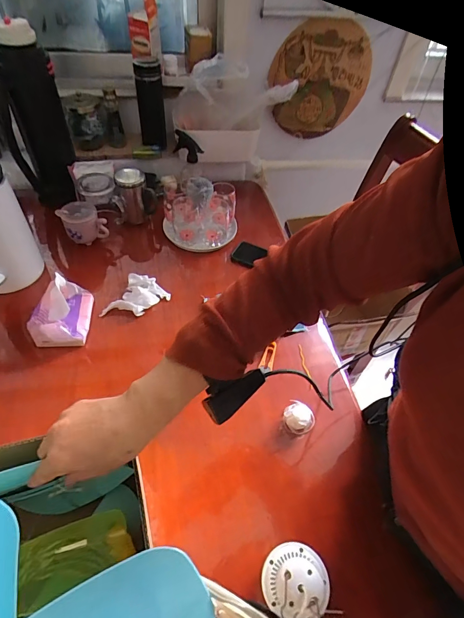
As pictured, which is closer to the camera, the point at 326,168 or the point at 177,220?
the point at 177,220

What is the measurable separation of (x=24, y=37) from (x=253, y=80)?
533 mm

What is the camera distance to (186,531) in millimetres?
513

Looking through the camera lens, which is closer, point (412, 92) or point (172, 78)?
point (172, 78)

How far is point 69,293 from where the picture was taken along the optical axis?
73.9cm

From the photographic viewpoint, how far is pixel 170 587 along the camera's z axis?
31.0cm

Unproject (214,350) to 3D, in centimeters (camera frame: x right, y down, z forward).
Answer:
(-1.7, 4.0, 34.8)

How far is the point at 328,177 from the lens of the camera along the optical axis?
4.146ft

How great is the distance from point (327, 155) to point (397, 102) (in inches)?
10.09

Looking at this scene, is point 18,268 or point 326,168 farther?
point 326,168

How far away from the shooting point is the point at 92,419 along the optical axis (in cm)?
33.9

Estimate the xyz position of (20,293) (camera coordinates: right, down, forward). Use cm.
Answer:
(-45.3, -3.2, 77.1)

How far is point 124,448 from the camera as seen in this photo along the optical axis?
33.2 centimetres

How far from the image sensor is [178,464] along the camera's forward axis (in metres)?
0.570

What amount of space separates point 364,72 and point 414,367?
113.0 cm

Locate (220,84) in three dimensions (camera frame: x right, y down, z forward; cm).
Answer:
(-2.8, -56.9, 90.9)

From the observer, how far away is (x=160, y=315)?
769 millimetres

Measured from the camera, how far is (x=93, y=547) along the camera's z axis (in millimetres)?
438

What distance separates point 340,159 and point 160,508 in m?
1.173

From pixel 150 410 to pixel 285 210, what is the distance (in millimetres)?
1090

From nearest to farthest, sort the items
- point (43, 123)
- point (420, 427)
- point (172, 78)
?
point (420, 427) → point (43, 123) → point (172, 78)

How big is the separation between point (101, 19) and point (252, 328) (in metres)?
1.152

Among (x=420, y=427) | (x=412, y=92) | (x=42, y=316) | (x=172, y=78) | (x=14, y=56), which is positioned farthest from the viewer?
(x=412, y=92)
